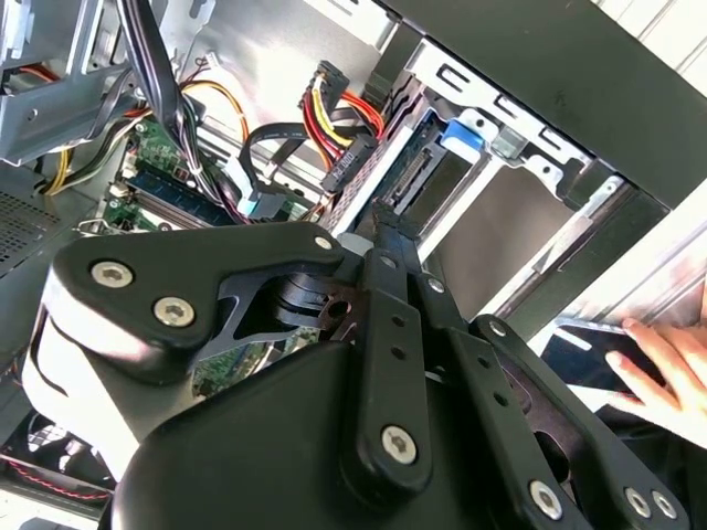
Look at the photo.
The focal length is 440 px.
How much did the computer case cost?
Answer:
Can't tell from the photo
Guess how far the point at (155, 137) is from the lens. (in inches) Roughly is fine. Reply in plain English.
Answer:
I'd estimate 13 inches.
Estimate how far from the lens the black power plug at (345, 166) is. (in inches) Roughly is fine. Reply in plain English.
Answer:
Around 6 inches.
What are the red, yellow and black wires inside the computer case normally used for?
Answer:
Carrying electrical power to components
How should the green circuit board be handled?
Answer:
Gently by its edges, avoiding static
